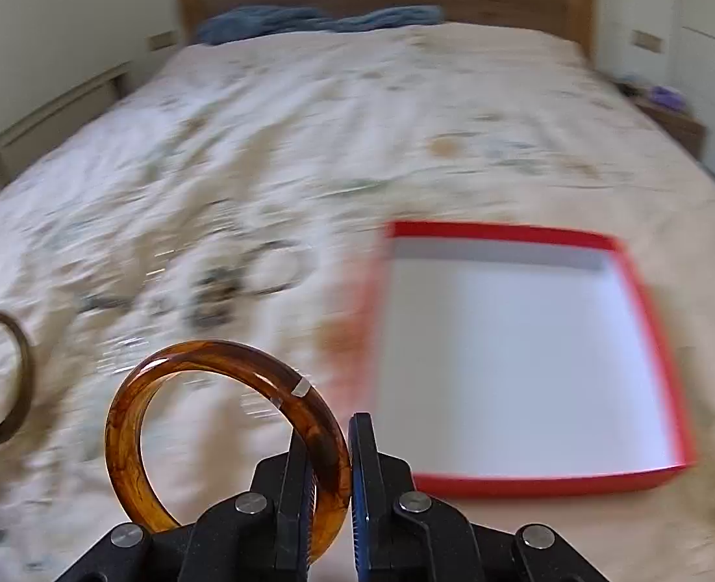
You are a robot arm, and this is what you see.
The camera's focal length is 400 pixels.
Prompt: How far back from the lens is pixel 621,270? Reply in plain English.
Response: The estimated depth of pixel 621,270 from the camera is 27.9 cm.

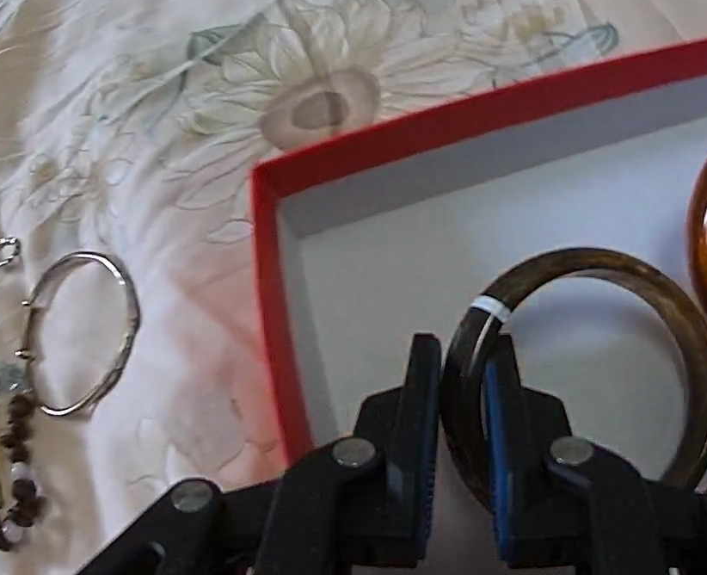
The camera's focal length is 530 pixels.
Prompt: How far back from the lens is pixel 464,510? Reply in plain English.
Response: The estimated depth of pixel 464,510 from the camera is 13.0 cm.

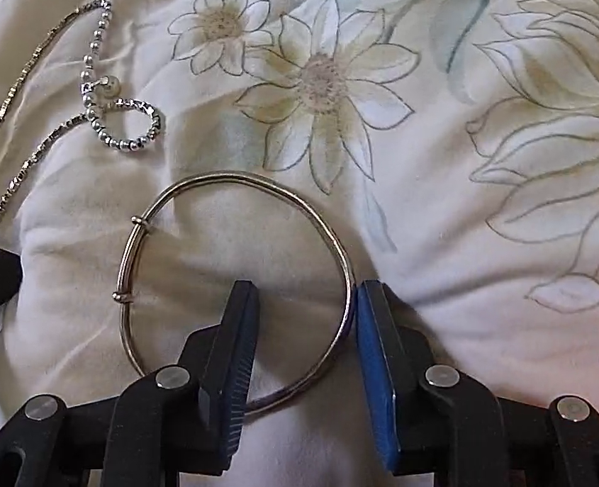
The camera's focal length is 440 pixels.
Prompt: How far back from the lens is pixel 485,43? Reply in plain English.
Response: The estimated depth of pixel 485,43 from the camera is 10.0 cm.

